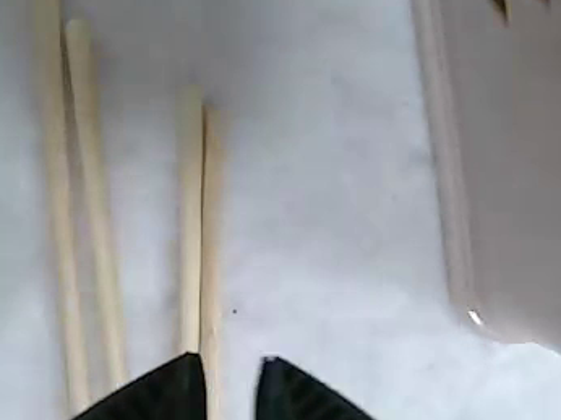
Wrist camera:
1. Depth-wise, the point at (461, 208) or the point at (159, 378): which comes first?
The point at (159, 378)
2. Say the depth of the point at (219, 145).
18.1 cm
3. Compute the depth of the point at (161, 80) in camera coordinates.
17.7 cm
4. Tell me how far into the scene the point at (64, 64) sits, measured from the camera.
17.4 cm
5. Measure the point at (159, 378) to the point at (64, 64), straight line.
8.5 cm
6. Guess how far the point at (498, 143) is from the lens.
16.9 cm
